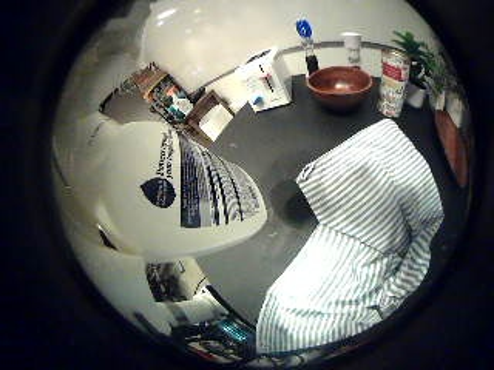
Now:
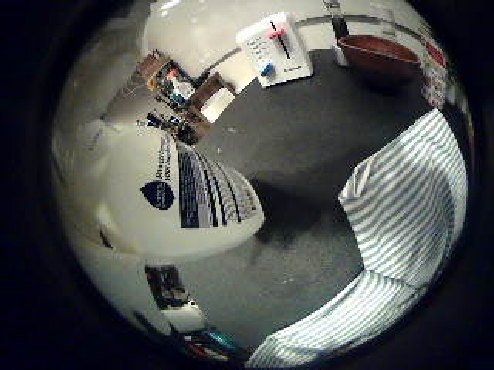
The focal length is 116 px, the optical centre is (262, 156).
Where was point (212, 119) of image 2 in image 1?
[210, 133]
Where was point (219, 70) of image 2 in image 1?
[215, 88]
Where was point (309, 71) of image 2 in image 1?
[287, 100]
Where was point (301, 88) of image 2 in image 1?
[283, 113]
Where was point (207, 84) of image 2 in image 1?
[205, 100]
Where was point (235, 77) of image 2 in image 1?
[229, 94]
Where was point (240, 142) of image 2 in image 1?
[240, 154]
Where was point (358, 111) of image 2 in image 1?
[317, 131]
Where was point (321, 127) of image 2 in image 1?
[292, 143]
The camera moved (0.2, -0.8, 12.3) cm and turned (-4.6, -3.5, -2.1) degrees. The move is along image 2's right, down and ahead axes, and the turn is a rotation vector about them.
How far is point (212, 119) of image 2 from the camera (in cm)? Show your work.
In image 1: (210, 133)
Lens distortion: small
Without the rotation = (210, 133) rotated by (4.6, 3.5, 2.1) degrees = (218, 122)
Disparity in x = 218 - 212 = 6 px, too small to triangulate
Depth by eye ≈ 83.3 cm
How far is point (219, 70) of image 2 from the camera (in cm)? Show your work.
In image 1: (215, 88)
Lens distortion: too large to triangulate
Depth by eye ≈ 93.0 cm
